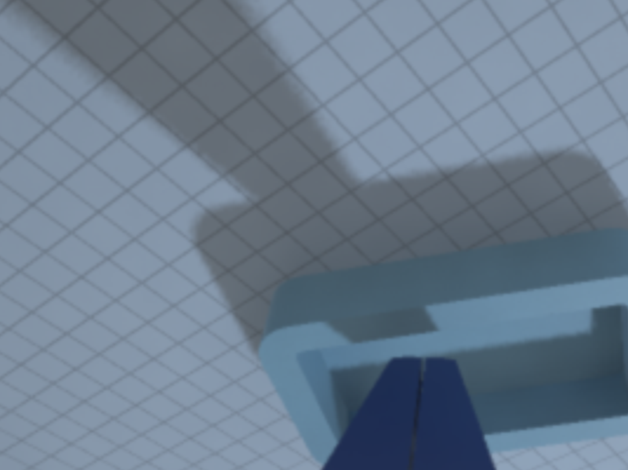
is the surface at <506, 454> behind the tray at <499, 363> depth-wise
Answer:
yes
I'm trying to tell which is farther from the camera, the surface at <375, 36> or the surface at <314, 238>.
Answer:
the surface at <314, 238>
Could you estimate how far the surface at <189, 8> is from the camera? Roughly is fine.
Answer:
approximately 137 millimeters
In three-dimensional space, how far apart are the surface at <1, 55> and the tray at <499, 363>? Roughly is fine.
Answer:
approximately 124 millimeters
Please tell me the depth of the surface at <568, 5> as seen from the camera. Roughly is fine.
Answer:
approximately 125 millimeters
